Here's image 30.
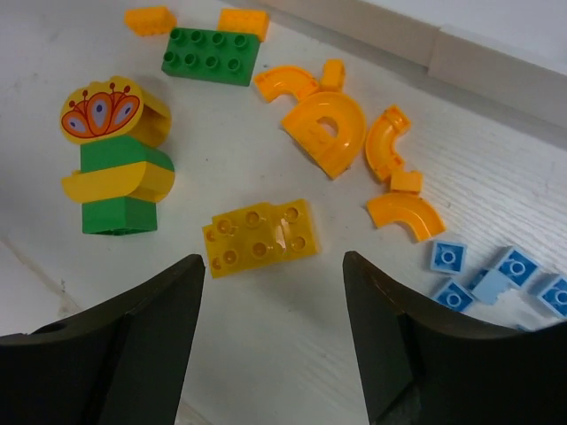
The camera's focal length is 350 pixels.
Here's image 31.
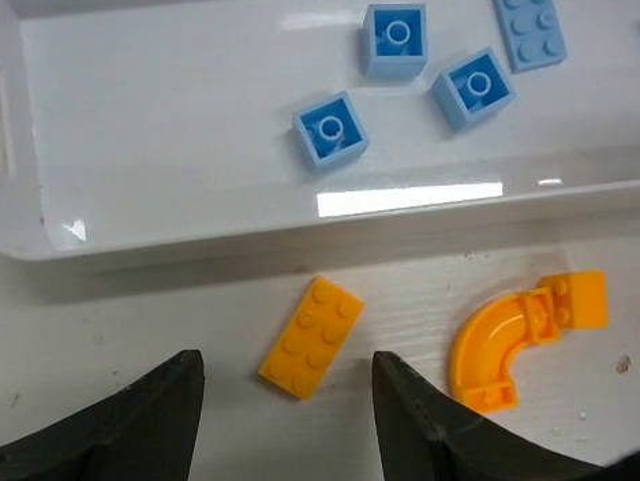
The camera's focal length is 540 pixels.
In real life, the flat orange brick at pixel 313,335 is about 3.2 centimeters long.
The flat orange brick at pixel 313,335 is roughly 1.6 centimeters across.
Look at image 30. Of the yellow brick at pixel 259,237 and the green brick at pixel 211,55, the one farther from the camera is the green brick.
